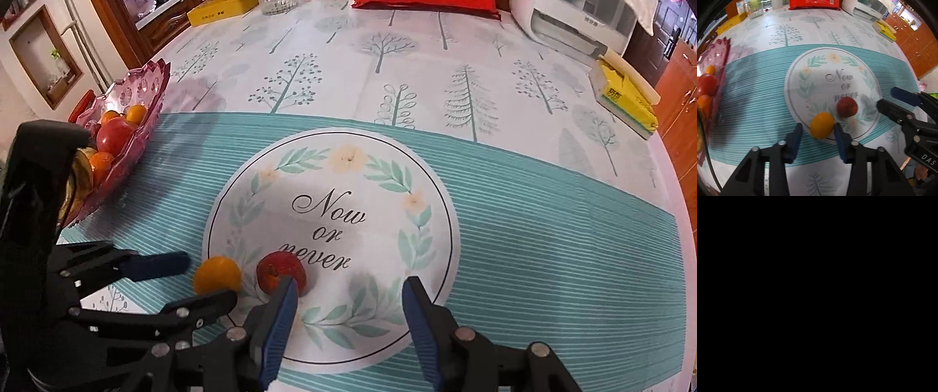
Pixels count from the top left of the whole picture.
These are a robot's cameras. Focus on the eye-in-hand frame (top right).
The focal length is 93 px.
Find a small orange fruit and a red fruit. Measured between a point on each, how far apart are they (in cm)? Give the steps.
Small orange fruit: pixel (822, 125), depth ≈ 11.0 cm
Red fruit: pixel (846, 107), depth ≈ 12.6 cm
Gap in the image plane ≈ 4.2 cm
Depth gap = 12.6 − 11.0 = 1.6 cm
Straight-line distance = √(gap in the image plane² + depth gap²) = √(4.2² + 1.6²) = 4.5 cm
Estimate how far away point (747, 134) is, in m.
0.11
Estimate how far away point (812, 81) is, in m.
0.15
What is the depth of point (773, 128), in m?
0.12
